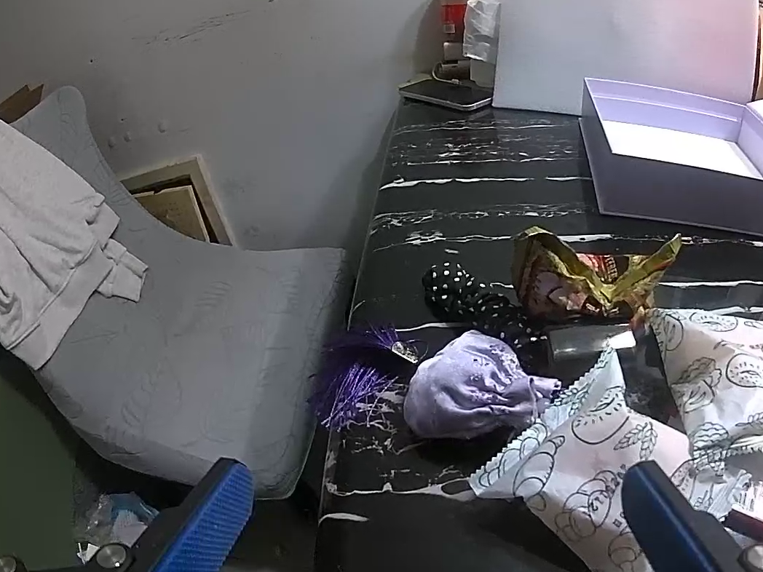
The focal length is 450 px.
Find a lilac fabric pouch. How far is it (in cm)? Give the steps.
Pixel: (473, 389)
Endpoints: (446, 437), (511, 347)
Size in pixels = √((511 - 446)² + (437 - 347)²) = 111 px
Actual size ≈ 5.3 cm
Distance = focal length · actual size / size in pixels = 450 · 5.3 / 111 = 21.5 cm
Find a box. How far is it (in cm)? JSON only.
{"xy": [761, 169], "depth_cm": 40.4}
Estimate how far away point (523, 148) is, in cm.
45.2
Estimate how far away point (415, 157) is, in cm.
45.3
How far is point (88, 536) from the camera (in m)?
0.579
